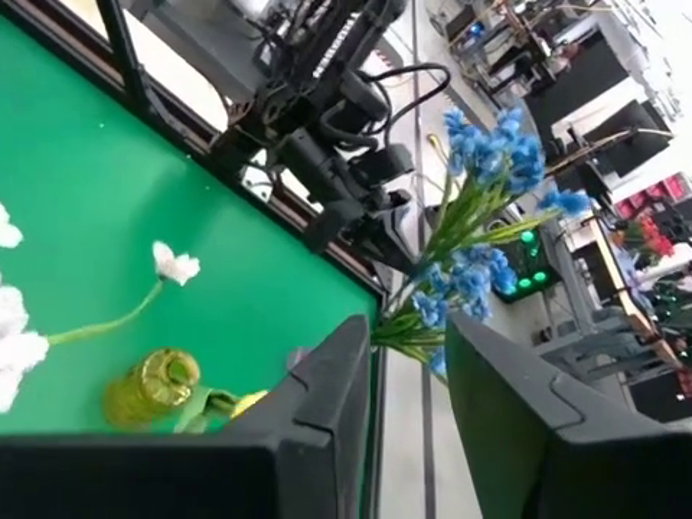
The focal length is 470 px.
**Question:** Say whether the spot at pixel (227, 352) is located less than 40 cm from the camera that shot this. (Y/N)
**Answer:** N

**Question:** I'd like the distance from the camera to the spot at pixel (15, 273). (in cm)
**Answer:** It's roughly 45.3 cm from the lens.

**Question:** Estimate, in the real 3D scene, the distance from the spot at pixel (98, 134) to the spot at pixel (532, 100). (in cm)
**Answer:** Around 563.0 cm, point to point.

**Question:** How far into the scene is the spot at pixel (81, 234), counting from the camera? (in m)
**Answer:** Roughly 0.521 m from the viewpoint.

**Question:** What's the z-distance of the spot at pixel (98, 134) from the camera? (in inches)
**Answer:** Looks like 23.6 in.

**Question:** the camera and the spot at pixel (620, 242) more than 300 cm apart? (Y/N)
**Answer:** Y

